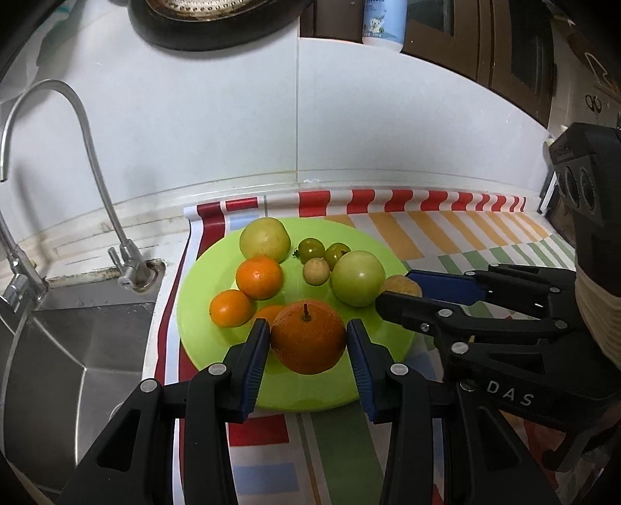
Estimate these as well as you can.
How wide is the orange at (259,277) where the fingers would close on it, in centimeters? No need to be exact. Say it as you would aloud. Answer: Four centimetres.
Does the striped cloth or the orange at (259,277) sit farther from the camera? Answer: The orange.
